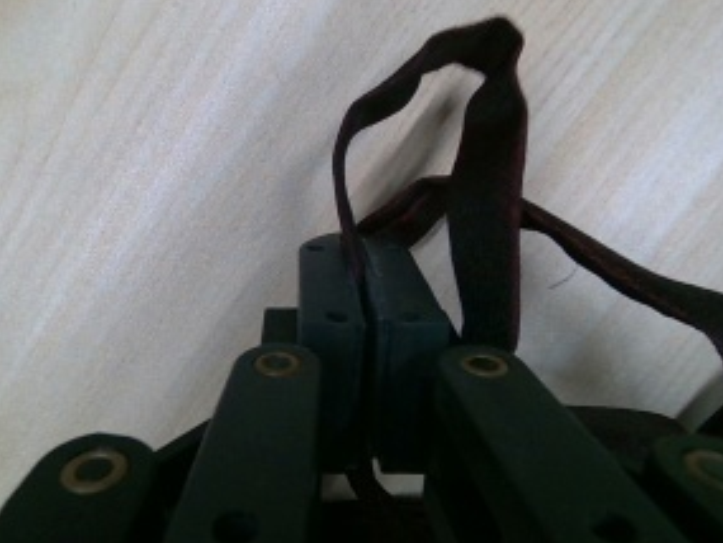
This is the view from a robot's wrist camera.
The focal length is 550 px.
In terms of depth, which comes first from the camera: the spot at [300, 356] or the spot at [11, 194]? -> the spot at [300, 356]
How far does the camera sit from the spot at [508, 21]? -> 10.7 centimeters
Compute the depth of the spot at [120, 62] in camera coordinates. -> 11.6 centimeters
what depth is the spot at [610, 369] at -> 11.4 centimeters
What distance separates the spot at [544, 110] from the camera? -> 11.5 centimeters
